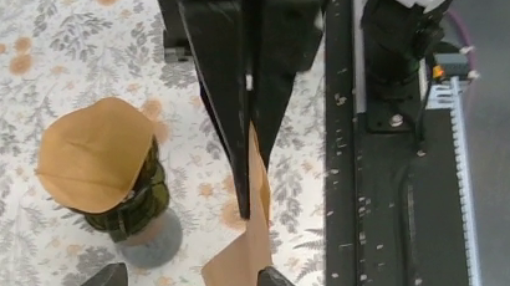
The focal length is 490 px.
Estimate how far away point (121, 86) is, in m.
0.72
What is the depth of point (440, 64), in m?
0.65
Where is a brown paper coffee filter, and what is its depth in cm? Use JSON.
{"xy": [92, 148], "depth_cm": 47.1}
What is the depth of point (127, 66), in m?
0.73
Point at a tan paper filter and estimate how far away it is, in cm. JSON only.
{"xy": [231, 272], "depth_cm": 26.5}
